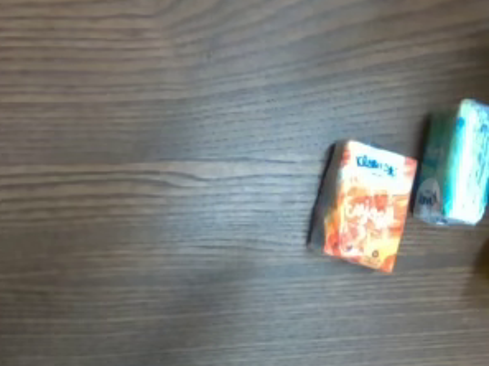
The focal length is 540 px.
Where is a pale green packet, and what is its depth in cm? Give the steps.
Position in the image: (465, 127)
Edges: (446, 224), (469, 99)
Span in the image = √((469 - 446)² + (224 - 99)²) = 127 px
Real span ≈ 7.7 cm
Depth = focal length · real span / span in the image = 540 · 7.7 / 127 = 32.7 cm
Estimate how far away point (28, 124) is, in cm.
33.6
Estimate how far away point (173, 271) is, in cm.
34.3
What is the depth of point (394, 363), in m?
0.361
